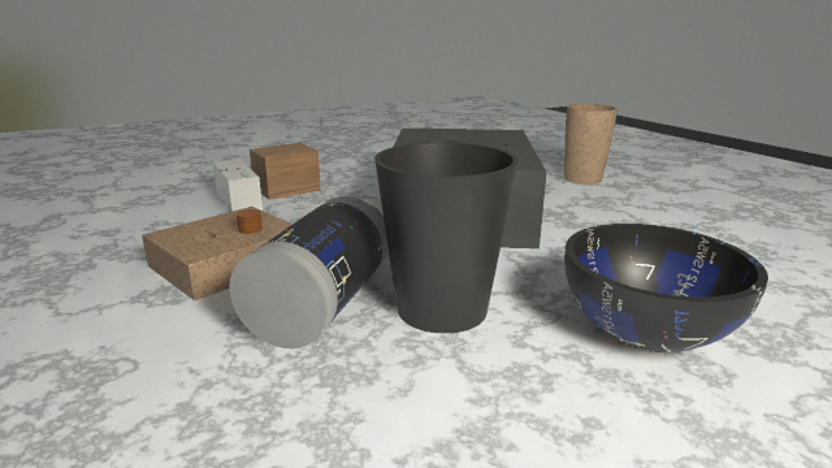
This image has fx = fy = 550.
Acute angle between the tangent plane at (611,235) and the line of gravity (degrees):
5 deg
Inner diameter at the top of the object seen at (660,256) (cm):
10.0 centimeters
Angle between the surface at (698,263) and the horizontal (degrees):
73 deg
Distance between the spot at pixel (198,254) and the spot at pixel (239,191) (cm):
15.8 centimeters
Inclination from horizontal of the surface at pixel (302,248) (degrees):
21 deg
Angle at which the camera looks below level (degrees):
22 deg
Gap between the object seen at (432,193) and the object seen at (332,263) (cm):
1.4 centimeters
